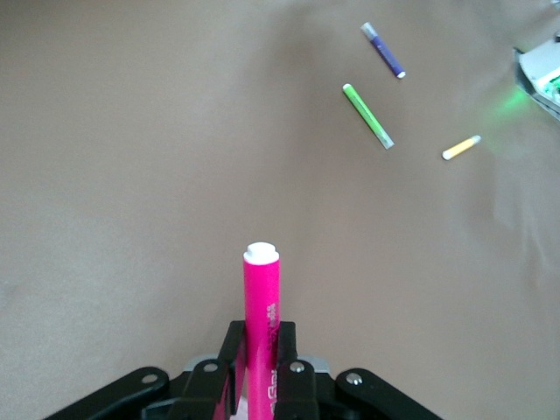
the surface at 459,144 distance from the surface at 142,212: 60.1cm
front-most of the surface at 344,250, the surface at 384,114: the surface at 344,250
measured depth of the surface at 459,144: 66.8cm
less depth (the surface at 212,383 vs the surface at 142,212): the surface at 212,383
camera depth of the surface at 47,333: 29.8cm
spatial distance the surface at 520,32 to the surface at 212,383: 135.1cm
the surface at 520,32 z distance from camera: 104.3cm
